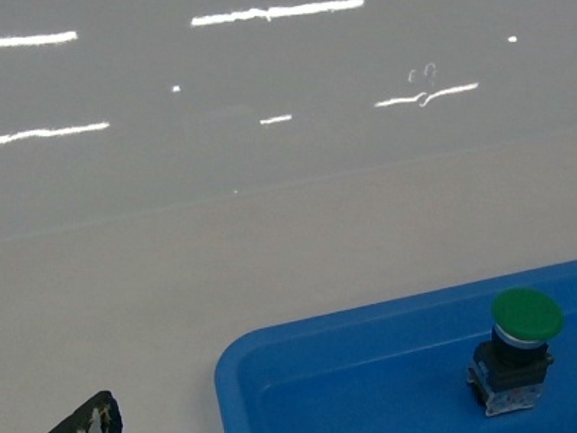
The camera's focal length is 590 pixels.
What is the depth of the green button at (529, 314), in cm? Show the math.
Actual size ≈ 3.6 cm
Edges: (493, 314), (561, 314)
Apparent size = 561 − 493 = 68 px
Distance from the camera = focal length × actual size / apparent size = 590 × 3.6 / 68 = 31.2 cm
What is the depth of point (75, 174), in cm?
51.1
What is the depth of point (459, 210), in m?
0.525
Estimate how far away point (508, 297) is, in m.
0.320
